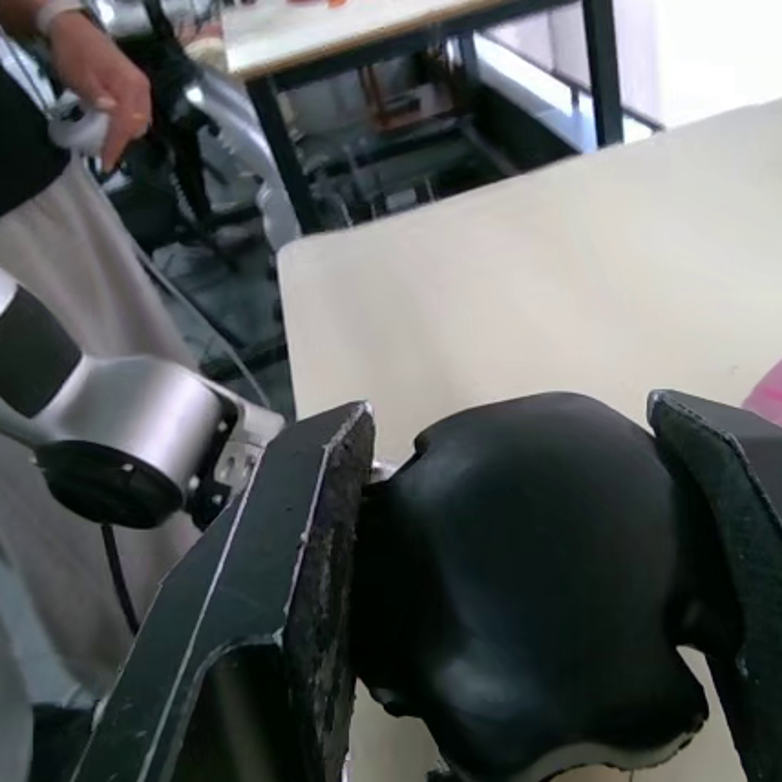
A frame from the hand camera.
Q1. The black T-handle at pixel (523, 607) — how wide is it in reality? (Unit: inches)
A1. About 1.6 in

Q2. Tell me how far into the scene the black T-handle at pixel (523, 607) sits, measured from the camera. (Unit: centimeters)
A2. About 7.1 cm

